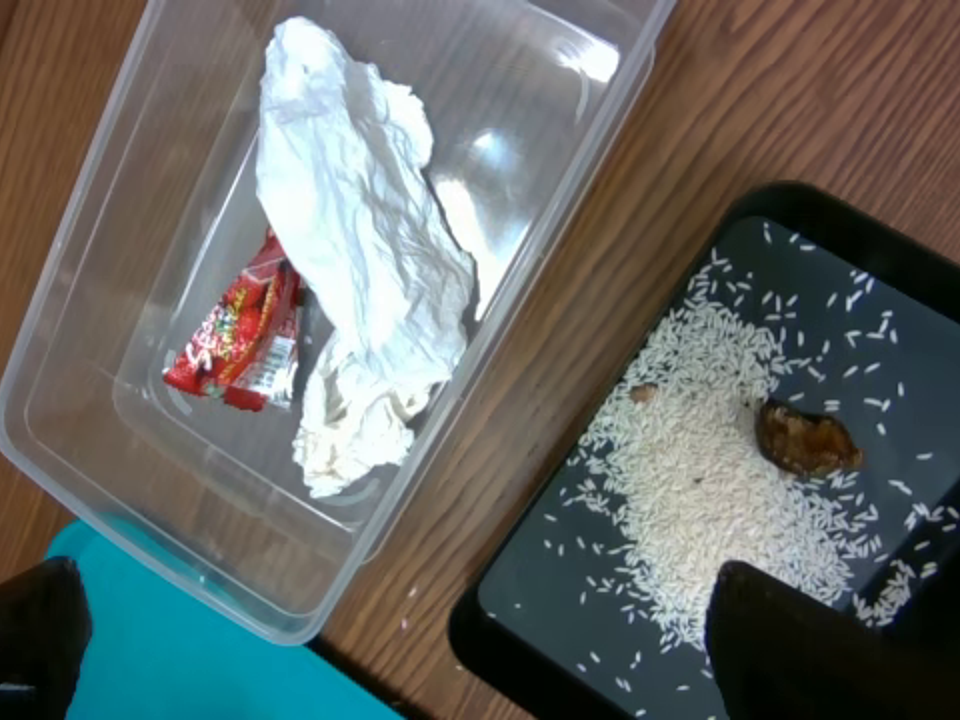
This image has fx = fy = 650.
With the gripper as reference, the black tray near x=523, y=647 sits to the right.
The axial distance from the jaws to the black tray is 7.3 inches.
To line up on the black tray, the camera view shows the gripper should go down.
